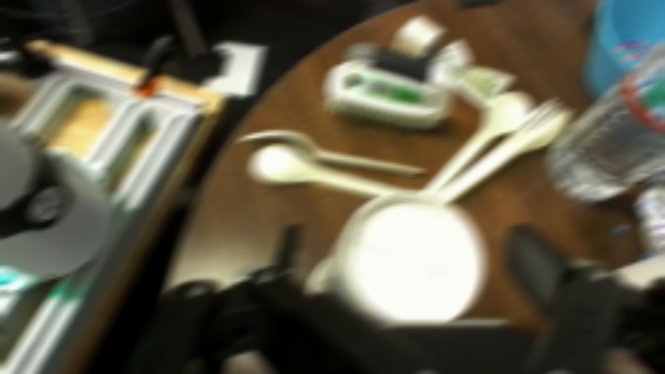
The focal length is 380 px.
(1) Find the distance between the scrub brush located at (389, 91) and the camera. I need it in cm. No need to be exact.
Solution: Approximately 32 cm.
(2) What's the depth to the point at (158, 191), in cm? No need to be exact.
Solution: Approximately 54 cm.
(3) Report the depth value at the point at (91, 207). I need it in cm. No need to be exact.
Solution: Approximately 45 cm.
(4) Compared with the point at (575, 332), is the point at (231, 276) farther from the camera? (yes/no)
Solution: Yes.
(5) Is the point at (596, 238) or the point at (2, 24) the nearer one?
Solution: The point at (596, 238).
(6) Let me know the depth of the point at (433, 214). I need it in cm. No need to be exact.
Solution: Approximately 17 cm.
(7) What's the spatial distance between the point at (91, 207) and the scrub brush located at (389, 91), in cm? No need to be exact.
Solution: Approximately 37 cm.
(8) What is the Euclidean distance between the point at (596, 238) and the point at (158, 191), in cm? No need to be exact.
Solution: Approximately 51 cm.
